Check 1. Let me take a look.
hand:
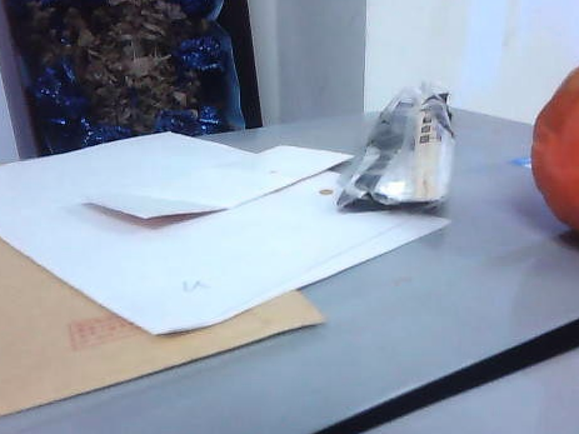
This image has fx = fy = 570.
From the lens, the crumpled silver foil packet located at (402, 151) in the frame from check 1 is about 0.303 m away.
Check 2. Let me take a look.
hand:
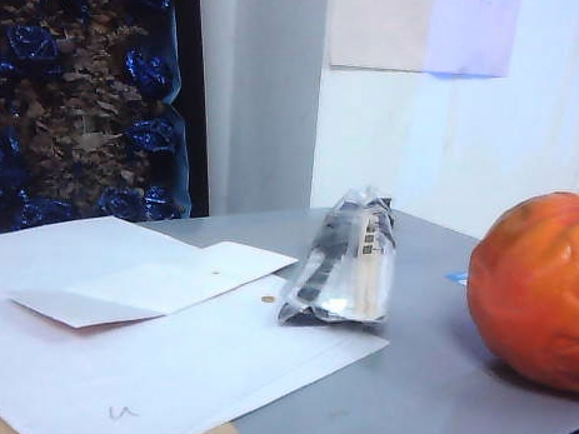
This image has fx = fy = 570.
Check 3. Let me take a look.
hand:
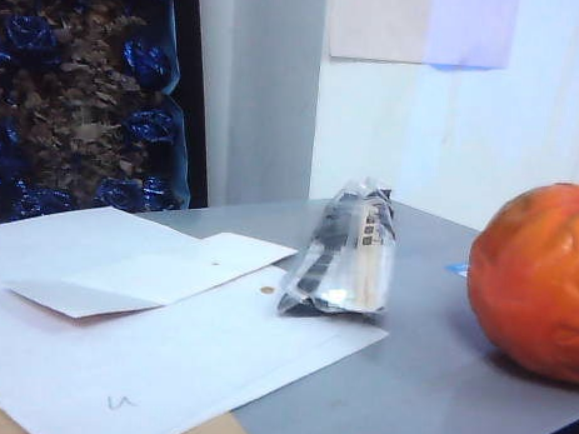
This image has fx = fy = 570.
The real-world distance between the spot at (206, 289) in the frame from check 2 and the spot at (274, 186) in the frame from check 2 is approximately 0.400 m.
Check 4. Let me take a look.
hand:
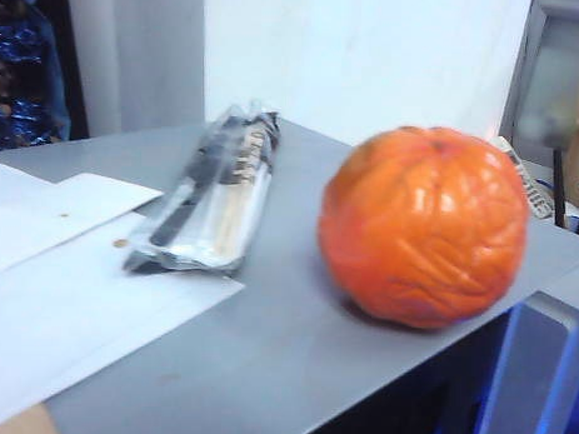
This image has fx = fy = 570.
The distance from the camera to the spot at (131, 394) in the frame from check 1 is 0.137 m.
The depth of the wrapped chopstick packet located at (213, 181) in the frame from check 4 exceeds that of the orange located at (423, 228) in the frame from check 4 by 0.128 m.
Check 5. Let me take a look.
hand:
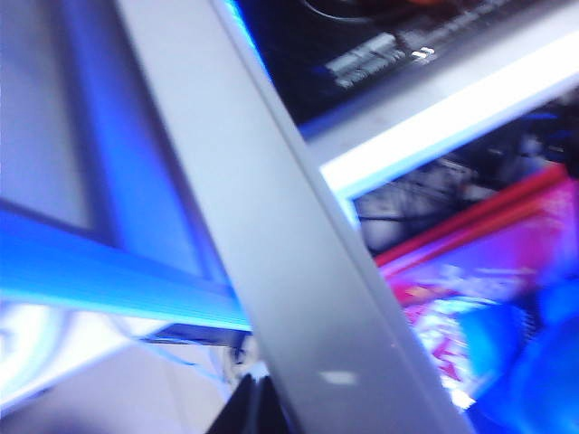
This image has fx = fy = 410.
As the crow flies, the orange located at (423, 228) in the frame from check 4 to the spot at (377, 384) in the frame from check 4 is 0.054 m.
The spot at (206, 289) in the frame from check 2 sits 0.272 m from the camera.
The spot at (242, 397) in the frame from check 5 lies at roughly 0.086 m from the camera.
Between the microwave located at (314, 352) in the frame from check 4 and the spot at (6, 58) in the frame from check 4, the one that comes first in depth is the microwave located at (314, 352) in the frame from check 4.
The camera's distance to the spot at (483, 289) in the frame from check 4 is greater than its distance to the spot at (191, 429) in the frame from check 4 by 0.025 m.
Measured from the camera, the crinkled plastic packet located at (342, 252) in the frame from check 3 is 0.305 m away.
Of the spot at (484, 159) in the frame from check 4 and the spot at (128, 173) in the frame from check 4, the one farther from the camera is the spot at (128, 173) in the frame from check 4.
